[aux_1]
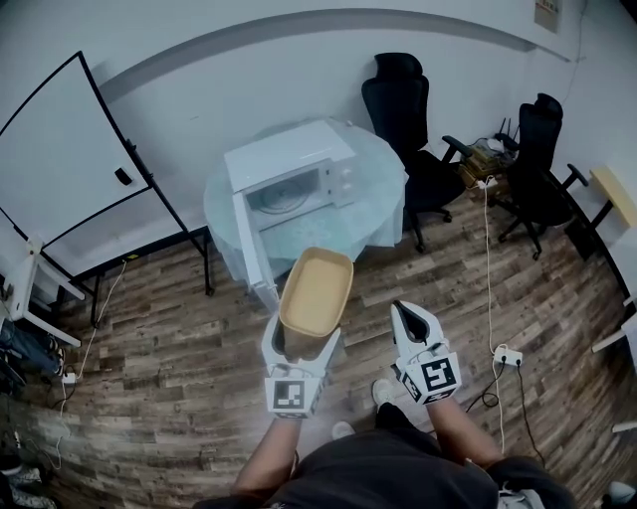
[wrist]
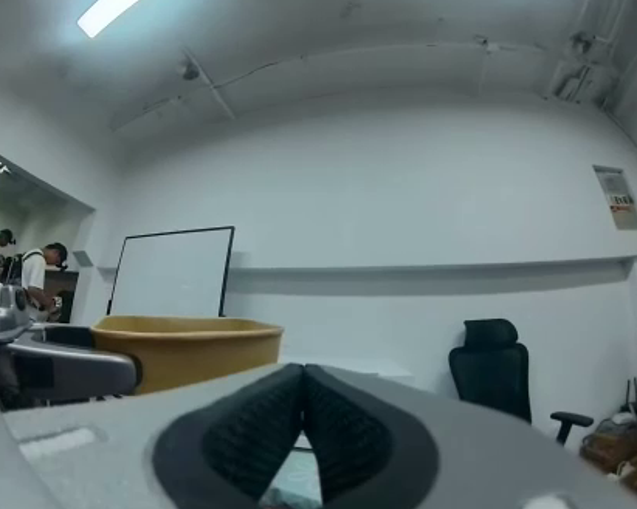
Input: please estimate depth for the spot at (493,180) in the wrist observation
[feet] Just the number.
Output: 4.5
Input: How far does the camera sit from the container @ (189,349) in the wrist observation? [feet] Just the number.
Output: 0.4
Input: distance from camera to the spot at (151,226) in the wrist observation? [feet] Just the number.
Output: 6.3
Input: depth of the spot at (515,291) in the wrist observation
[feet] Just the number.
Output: 4.2
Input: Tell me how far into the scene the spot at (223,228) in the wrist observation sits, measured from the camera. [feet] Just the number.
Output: 4.9
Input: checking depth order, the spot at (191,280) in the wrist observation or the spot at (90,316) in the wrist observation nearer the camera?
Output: spot at (191,280) in the wrist observation
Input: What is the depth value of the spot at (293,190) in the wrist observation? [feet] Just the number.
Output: 5.5
